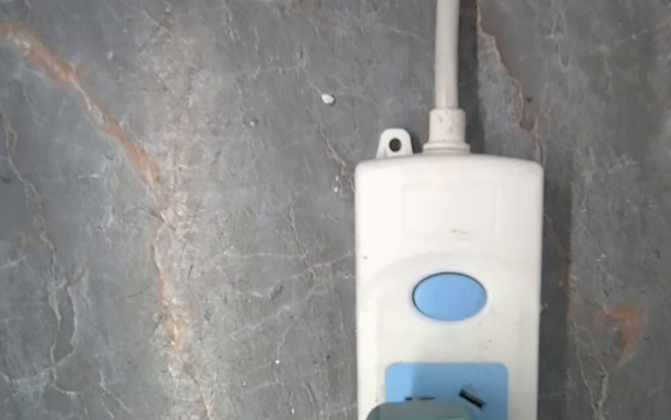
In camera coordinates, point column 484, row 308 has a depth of five inches.
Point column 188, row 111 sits seven inches from the camera.
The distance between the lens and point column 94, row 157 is seven inches.
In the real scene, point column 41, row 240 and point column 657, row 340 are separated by eight inches, point to point.
